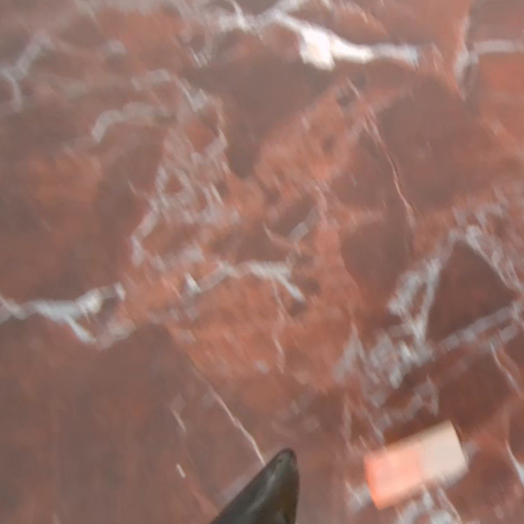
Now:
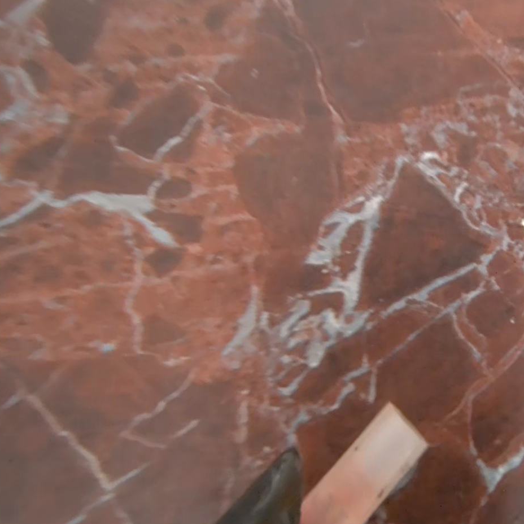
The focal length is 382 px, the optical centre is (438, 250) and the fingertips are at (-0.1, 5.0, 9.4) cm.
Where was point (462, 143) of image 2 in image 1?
[497, 221]
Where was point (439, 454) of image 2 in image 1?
[483, 453]
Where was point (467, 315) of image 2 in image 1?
[504, 349]
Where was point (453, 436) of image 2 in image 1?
[494, 440]
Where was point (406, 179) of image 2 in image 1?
[458, 250]
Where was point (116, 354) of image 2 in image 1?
[268, 372]
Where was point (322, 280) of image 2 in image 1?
[399, 323]
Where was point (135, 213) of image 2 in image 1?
[280, 278]
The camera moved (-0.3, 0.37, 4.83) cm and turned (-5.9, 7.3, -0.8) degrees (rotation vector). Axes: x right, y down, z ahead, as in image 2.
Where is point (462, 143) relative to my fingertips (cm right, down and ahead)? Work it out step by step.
In image 1: (497, 221)
Lens distortion: small, but non-square pixels can throw off triangulation
Depth ≈ 13.4 cm
Right of the camera ≈ 0.8 cm
Down from the camera ≈ -3.5 cm
Offset = (right, down, depth) - fingertips = (0.8, -3.5, 13.4) - (-0.1, 5.0, 9.4) = (0.9, -8.5, 4.0) cm
Between the fingers? no
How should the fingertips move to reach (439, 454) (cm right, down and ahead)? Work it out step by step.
In image 1: (483, 453)
Lens distortion: small
Without the rotation = (483, 453) rotated by (5.9, -7.3, 0.8) degrees = (431, 404)
Parallax in y = 404 - 454 = -50 px
Pixels from centre = 404 - 250 = 154 px
Depth = (focal length · move down - pixels from centre · move ahead) / parallax = (382 · 0.37 - 154 · 4.83) / (-50) = (141.34 - 743.82) / (-50) = -602.48 / (-50) = 12.0 cm
Right of the camera ≈ 0.0 cm
Down from the camera ≈ 6.0 cm
Offset = (right, down, depth) - fingertips = (0.0, 6.0, 12.0) - (-0.1, 5.0, 9.4) = (0.1, 1.0, 2.6) cm
Between the fingers? no
